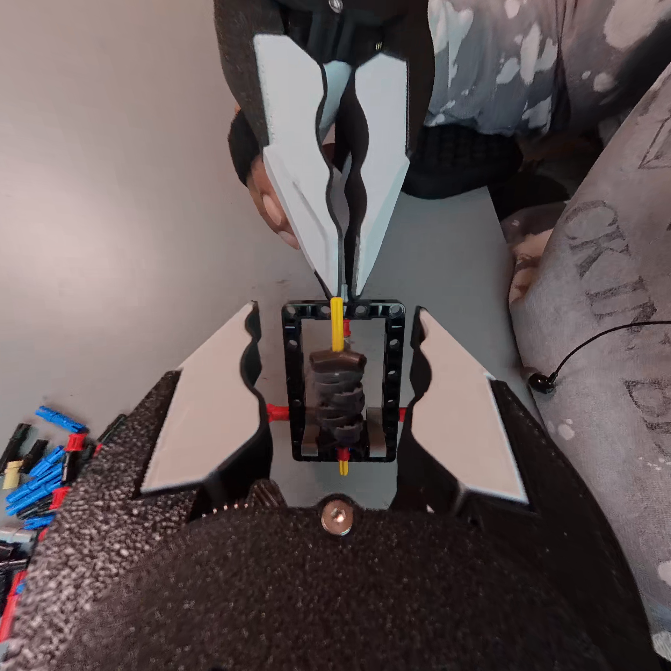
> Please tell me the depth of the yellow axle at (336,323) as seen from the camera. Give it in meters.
Roughly 0.116m
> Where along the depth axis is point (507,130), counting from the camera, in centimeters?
Roughly 28.2cm
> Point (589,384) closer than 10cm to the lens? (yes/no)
No
